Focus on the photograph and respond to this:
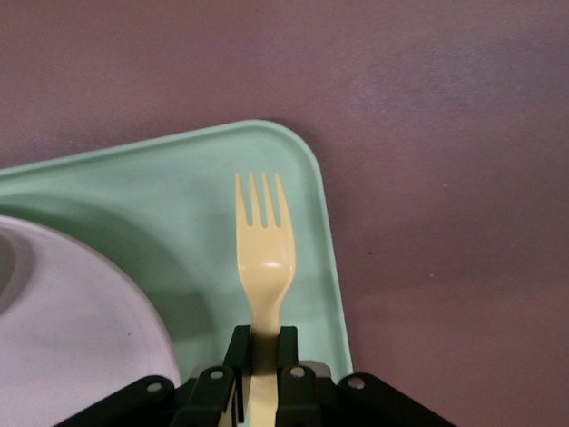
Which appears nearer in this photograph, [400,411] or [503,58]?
[400,411]

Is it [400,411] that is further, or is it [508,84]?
[508,84]

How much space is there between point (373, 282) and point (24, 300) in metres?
0.204

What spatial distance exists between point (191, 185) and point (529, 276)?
0.210 metres

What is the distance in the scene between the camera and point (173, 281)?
8.09 inches

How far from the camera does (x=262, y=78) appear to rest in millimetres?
182

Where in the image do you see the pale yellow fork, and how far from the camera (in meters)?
[261,243], 0.153 meters

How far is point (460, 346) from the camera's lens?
22.4 centimetres

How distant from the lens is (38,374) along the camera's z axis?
21.5 cm

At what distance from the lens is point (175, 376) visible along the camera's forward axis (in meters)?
0.197

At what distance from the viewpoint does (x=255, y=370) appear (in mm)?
146

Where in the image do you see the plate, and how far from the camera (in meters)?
(69, 332), 0.209 meters

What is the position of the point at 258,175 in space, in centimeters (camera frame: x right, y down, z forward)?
(-1.4, -2.0, 19.1)

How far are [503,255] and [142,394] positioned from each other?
0.206 meters

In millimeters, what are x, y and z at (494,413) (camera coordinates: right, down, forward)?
(145, 139, 238)

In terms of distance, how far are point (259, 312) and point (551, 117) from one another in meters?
0.188

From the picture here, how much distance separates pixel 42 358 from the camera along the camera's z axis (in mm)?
212

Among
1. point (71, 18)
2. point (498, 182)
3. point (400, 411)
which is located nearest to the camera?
point (400, 411)

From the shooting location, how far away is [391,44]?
18.0 cm
